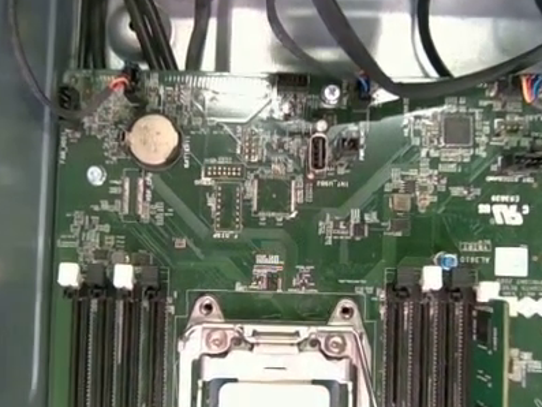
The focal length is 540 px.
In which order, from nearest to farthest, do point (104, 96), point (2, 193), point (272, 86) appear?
point (2, 193) → point (104, 96) → point (272, 86)

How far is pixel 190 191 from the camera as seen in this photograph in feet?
0.720

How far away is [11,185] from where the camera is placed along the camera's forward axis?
0.621ft

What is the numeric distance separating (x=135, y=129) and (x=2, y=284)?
0.077 m

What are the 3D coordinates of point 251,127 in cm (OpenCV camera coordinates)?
(-0.8, -3.0, 22.3)

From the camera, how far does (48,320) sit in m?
0.210

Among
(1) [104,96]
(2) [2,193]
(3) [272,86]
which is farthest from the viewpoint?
(3) [272,86]

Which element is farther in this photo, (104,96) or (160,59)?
(160,59)

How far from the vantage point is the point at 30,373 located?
0.201 m

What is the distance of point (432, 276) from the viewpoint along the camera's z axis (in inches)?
7.79

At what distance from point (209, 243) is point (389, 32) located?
0.121 metres

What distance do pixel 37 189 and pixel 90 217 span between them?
2.3 centimetres

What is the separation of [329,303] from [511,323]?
7.4cm

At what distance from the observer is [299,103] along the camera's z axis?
0.735ft

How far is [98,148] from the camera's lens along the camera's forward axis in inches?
8.72

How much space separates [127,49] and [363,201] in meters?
0.123

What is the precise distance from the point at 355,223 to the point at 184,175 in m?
0.071

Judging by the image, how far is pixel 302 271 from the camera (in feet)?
0.709

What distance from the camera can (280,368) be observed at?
0.673 ft

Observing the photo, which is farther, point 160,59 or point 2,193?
point 160,59

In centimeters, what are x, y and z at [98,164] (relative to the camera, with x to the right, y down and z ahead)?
(-7.0, -1.6, 22.1)

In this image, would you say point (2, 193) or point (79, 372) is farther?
point (79, 372)

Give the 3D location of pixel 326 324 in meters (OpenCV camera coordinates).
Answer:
(0.022, 0.048, 0.212)
